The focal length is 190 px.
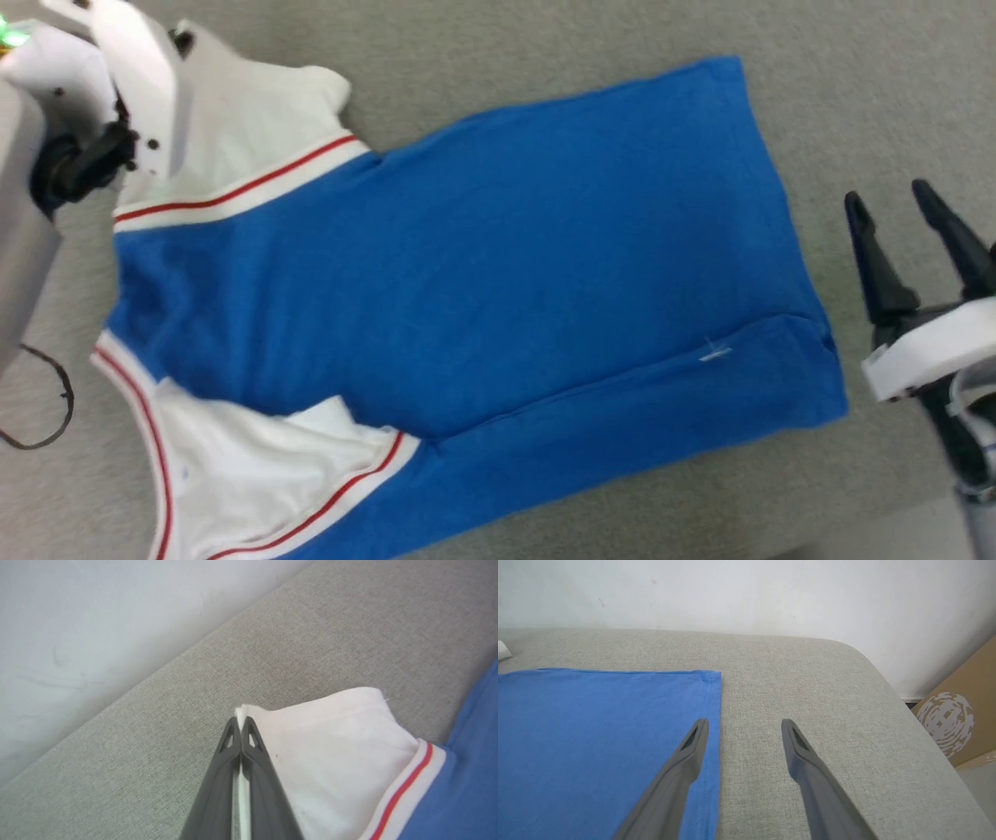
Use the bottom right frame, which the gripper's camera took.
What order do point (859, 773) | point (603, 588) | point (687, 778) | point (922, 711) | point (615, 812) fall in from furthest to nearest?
point (922, 711) → point (603, 588) → point (859, 773) → point (615, 812) → point (687, 778)

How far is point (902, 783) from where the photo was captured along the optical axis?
191 millimetres

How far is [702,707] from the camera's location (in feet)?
0.70

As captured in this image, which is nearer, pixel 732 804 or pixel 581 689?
pixel 732 804

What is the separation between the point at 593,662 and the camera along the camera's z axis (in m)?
0.26

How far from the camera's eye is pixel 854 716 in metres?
0.25

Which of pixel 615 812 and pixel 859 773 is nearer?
pixel 615 812

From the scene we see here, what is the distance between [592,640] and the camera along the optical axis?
30.6 cm

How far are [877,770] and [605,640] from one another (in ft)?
1.39

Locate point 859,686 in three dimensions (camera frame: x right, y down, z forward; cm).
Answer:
(17.1, -4.3, 29.1)

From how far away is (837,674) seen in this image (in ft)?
1.00

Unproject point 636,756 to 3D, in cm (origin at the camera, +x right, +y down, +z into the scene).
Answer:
(-9.8, 3.7, 16.8)

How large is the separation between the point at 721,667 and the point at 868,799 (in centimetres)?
23.2

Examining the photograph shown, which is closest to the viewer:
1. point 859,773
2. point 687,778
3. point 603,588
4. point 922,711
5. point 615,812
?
point 687,778

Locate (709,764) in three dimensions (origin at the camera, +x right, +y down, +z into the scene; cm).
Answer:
(-3.4, 4.4, 17.2)

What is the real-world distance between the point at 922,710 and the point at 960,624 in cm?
30.2

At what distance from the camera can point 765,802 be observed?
16.0 cm

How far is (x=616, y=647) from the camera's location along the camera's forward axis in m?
0.29

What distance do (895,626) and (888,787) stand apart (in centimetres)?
50.6

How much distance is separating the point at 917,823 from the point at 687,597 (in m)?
0.52

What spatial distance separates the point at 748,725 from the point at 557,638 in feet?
1.18

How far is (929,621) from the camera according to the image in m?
0.49

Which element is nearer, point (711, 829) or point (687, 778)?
point (687, 778)
